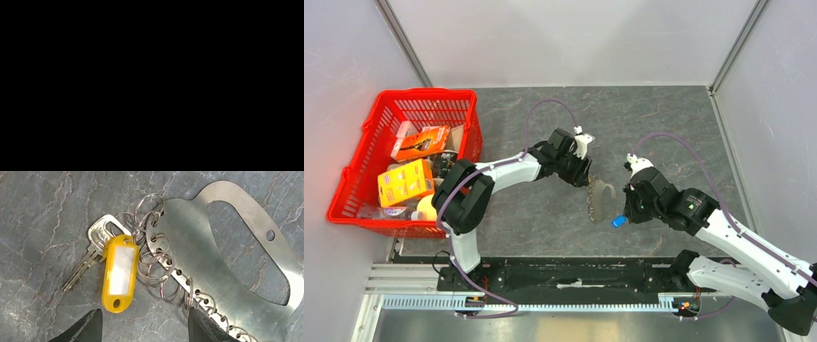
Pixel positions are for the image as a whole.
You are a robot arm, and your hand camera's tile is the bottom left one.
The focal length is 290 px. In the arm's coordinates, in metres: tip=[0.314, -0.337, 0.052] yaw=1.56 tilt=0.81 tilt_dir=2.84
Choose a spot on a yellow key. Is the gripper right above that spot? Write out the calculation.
Yellow key: at (120, 272)
Spot straight below the gripper: (129, 303)
Offset right in the image ≈ -0.006 m
Offset up in the image ≈ 0.021 m
Image right, in the arm's axes = (cos(yaw), sin(yaw)) = (cos(1.56), sin(1.56)) = (0.011, 1.000)
Image up, in the arm's axes = (-sin(yaw), cos(yaw)) = (-1.000, 0.011)
Move = offset right × image right + offset up × image up = -0.006 × (0.011, 1.000) + 0.021 × (-1.000, 0.011) = (-0.021, -0.006) m
New position = tip + move = (0.314, -0.337) + (-0.021, -0.006) = (0.293, -0.343) m
Distance to move = √((-0.021)² + (-0.006)²) = 0.022 m
Lined up (within 0.02 m)? 0.022 ≥ 0.02, so no
